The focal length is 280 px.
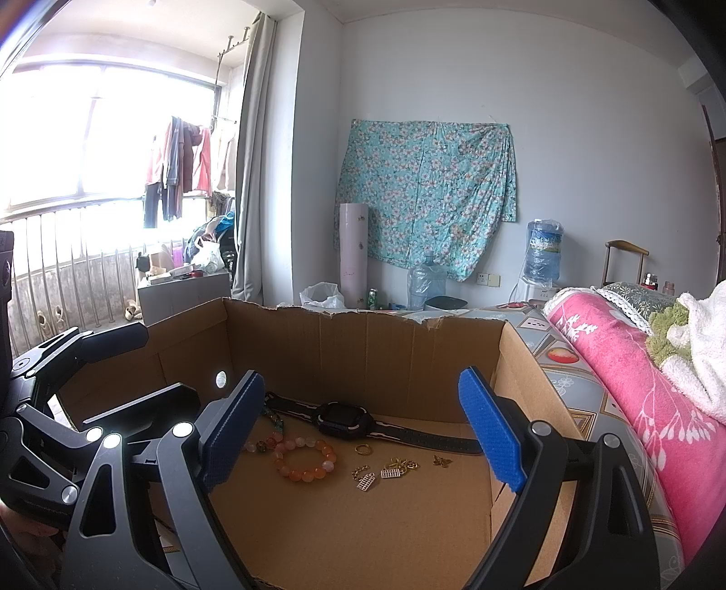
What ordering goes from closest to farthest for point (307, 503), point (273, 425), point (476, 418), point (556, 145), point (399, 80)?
point (476, 418) → point (307, 503) → point (273, 425) → point (556, 145) → point (399, 80)

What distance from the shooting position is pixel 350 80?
5.962ft

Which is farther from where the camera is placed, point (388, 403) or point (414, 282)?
point (414, 282)

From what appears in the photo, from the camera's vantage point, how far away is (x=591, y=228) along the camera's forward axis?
1.40 meters

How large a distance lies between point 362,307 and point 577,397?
184.7 cm

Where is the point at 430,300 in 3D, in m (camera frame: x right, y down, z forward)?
(0.473, 0.005, 1.813)

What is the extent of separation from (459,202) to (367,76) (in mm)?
1325

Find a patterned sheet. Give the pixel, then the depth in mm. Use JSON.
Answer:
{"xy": [586, 400], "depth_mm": 238}

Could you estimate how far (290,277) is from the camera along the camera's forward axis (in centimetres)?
180.4

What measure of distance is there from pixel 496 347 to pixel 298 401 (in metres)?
0.21

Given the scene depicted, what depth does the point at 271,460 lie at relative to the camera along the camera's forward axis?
0.20 meters

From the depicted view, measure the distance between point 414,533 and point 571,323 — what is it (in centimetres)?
55.7

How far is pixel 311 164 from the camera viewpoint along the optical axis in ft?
5.83

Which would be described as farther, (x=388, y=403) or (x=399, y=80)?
(x=399, y=80)

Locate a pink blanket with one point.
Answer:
(635, 390)

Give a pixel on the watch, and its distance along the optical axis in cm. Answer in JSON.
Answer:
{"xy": [345, 420], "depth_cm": 24.3}

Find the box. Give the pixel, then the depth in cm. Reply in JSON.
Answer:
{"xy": [363, 336], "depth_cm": 25.6}

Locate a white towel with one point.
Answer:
[699, 345]

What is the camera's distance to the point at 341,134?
198.3 centimetres

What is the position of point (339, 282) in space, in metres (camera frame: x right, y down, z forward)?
(-0.156, -0.137, 2.203)

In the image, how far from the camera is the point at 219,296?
1443mm

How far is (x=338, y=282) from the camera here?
7.241 feet
